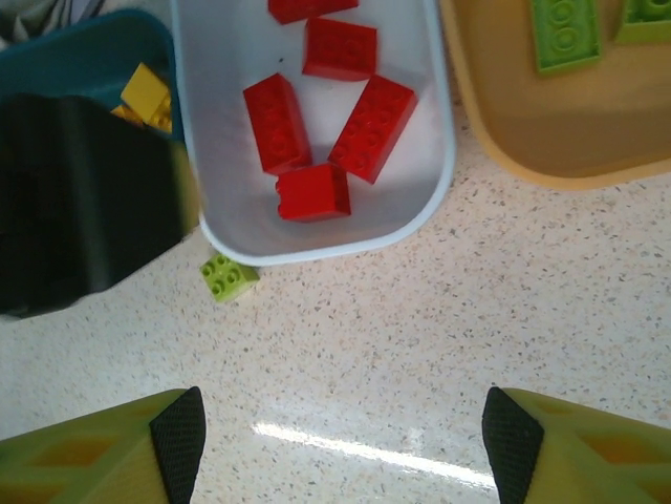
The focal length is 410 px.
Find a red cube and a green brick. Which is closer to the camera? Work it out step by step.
Red cube: at (341, 49), depth ≈ 27.3 cm
Green brick: at (567, 39), depth ≈ 23.4 cm
Comparison: 23.4 < 27.3
Answer: green brick
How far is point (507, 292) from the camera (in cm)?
25.7
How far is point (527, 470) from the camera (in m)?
0.073
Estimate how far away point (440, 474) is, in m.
0.271
